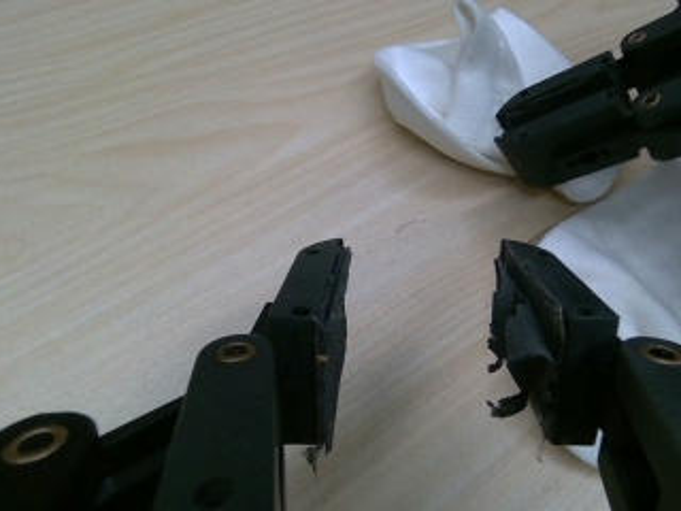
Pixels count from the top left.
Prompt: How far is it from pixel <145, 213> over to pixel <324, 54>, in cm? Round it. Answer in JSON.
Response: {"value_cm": 11}

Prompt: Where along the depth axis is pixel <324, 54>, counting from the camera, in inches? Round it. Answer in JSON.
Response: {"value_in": 8}

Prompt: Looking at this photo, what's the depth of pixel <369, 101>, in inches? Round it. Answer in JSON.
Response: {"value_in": 7}

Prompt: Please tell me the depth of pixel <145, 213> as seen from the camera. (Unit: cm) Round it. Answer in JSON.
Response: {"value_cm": 15}

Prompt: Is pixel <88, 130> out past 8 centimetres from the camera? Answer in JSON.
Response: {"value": true}

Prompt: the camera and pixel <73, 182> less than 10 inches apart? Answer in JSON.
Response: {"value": true}

